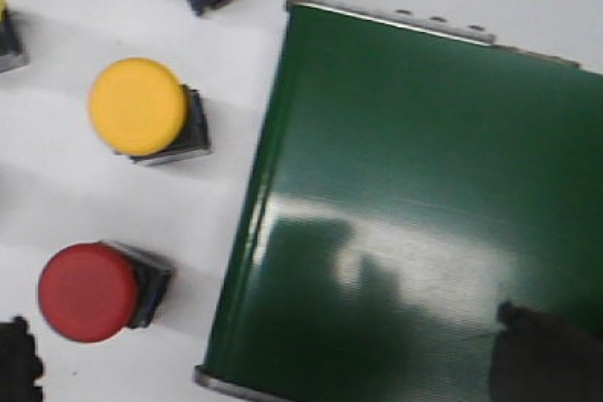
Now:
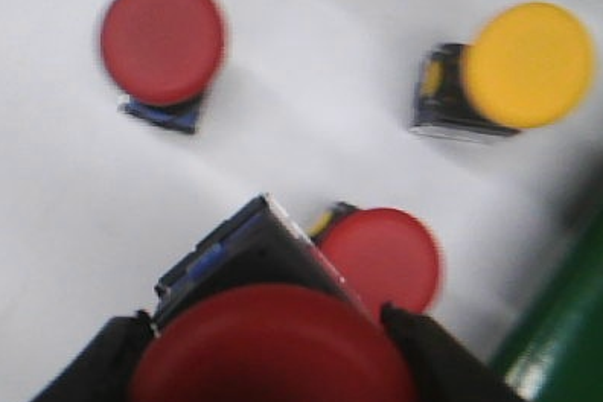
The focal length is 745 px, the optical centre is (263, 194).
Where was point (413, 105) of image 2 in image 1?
hidden
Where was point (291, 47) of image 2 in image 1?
[27, 136]
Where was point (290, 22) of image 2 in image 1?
[19, 117]
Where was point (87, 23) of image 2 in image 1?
out of view
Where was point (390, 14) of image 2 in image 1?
hidden
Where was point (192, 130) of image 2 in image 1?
out of view
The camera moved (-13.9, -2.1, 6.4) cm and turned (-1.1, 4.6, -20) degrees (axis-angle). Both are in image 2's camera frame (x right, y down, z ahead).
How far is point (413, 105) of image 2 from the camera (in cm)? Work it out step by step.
Match in image 1: hidden, so can't triangulate
Depth ≈ 29.7 cm
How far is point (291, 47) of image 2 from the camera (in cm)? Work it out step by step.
Match in image 1: (27, 136)
Lens distortion: small
With the camera's turn undone = (27, 136) rotated by (1.1, -4.6, 20) degrees = (-2, 30)
Disparity in x = -2 - 291 = -293 px
Pixels from centre = -2 - 263 = -265 px
Depth = (focal length · move right - pixels from centre · move ahead) / disparity = (745 · (-13.9) - (-265) · 6.4) / (-293) = (-10355.5 - (-1696)) / (-293) = -8659.5 / (-293) = 29.6 cm
